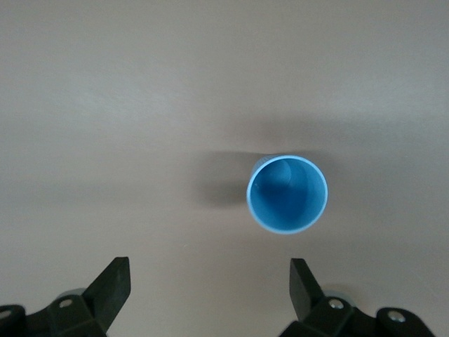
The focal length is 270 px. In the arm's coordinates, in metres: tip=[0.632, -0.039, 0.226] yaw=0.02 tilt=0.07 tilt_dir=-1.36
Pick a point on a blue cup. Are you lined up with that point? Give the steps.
Blue cup: pixel (287, 186)
Spot straight below the gripper: (217, 190)
Gap right in the image ≈ 0.099 m
Gap up in the image ≈ 0.004 m
Image right, in the arm's axes = (cos(yaw), sin(yaw)) = (cos(0.02), sin(0.02)) = (1.000, 0.020)
Image up, in the arm's axes = (-sin(yaw), cos(yaw)) = (-0.020, 1.000)
Move = gap right * image right + gap up * image up = 0.099 * (1.000, 0.020) + 0.004 * (-0.020, 1.000) = (0.099, 0.006) m
Target = tip + move = (0.632, -0.039) + (0.099, 0.006) = (0.731, -0.033) m
Length of the move = sqrt(0.099^2 + 0.006^2) = 0.099 m
Lined up (within 0.02 m)? 0.099 >= 0.02, so no
